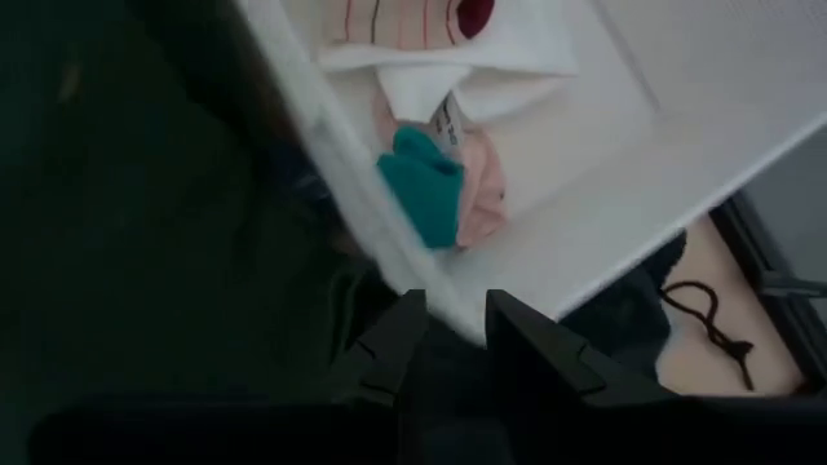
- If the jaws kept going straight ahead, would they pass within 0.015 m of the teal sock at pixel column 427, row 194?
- No.
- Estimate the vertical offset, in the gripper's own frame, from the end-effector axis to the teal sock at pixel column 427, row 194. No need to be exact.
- Down: 0.03 m.
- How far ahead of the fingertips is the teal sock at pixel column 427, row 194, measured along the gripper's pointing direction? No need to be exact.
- 0.22 m.
